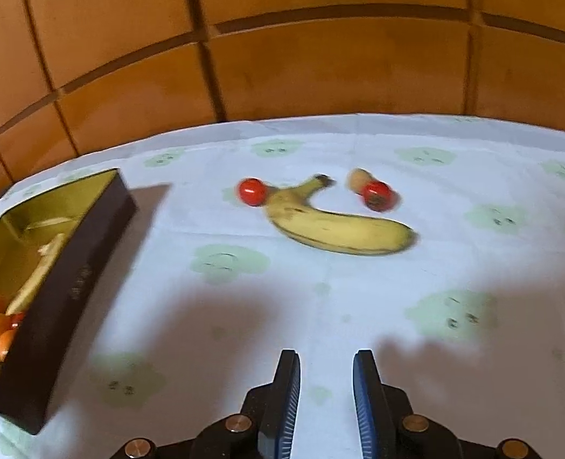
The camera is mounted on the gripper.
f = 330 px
Prompt: closer one? the white cloth at x=495, y=327 / the small beige fruit at x=358, y=179
Response: The white cloth.

Prompt: the depth at the surface at x=377, y=332? In centimeters, please.
Response: 19.6 cm.

Prompt: Is the surface at x=69, y=283 further away from the camera than the red tomato at x=251, y=192? True or false?
Response: False.

Prompt: Is the camera more than 47 cm away from the surface at x=183, y=334? True or false?
Response: False.

